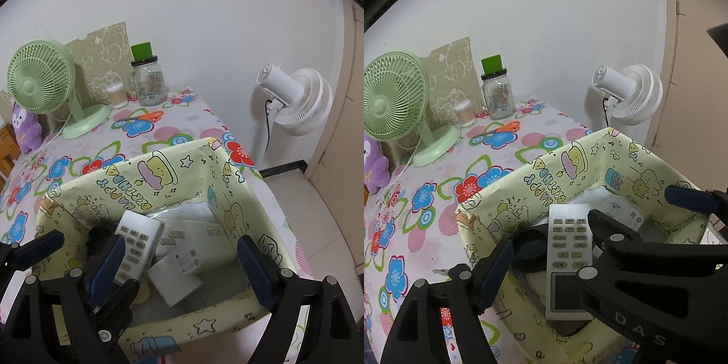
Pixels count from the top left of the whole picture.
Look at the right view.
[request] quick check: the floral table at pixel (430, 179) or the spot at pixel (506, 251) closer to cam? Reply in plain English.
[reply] The spot at pixel (506, 251) is closer.
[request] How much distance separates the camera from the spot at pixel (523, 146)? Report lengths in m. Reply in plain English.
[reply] Estimated at 0.350 m.
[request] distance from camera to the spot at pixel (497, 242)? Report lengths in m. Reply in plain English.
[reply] The spot at pixel (497, 242) sits about 0.175 m away.
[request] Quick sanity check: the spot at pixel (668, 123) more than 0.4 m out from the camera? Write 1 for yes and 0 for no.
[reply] 1
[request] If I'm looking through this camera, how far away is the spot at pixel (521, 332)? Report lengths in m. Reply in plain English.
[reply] It's roughly 0.071 m from the lens.
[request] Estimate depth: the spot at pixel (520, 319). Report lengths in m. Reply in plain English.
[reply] About 0.083 m from the camera.
